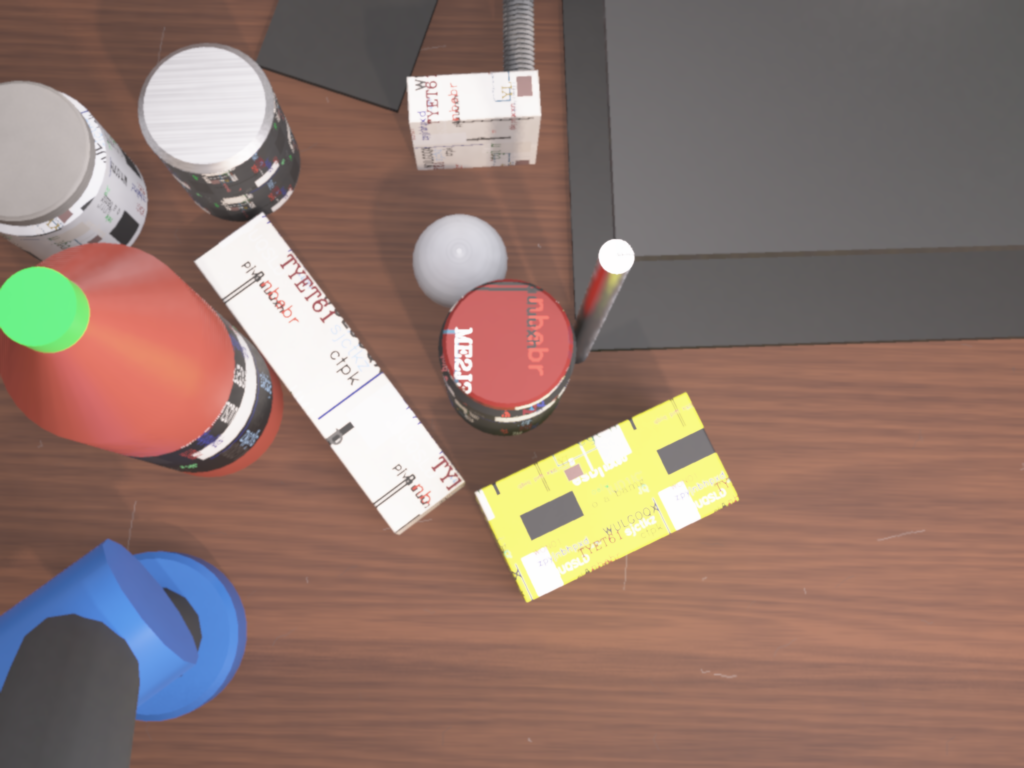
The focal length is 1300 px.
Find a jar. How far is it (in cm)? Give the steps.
Location: (506, 356)
Edges: (439, 357), (575, 357)
Span in the image = 575 − 439 = 136 px
Actual span ≈ 7.0 cm
Depth = focal length × actual span ÷ span in the image = 1300 × 7.0 ÷ 136 = 66.9 cm
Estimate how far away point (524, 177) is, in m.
0.818
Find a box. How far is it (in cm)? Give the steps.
Location: (330, 373)
Edges: (227, 237), (431, 509)
Span in the image = √((431 − 227)² + (509 − 237)²) = 340 px
Actual span ≈ 20.2 cm
Depth = focal length × actual span ÷ span in the image = 1300 × 20.2 ÷ 340 = 77.2 cm
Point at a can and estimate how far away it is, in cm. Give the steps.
Location: (220, 131)
Edges: (163, 161), (279, 104)
Span in the image = √((279 − 163)² + (161 − 104)²) = 129 px
Actual span ≈ 7.0 cm
Depth = focal length × actual span ÷ span in the image = 1300 × 7.0 ÷ 129 = 70.5 cm
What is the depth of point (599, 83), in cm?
81.7
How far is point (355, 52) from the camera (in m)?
0.821
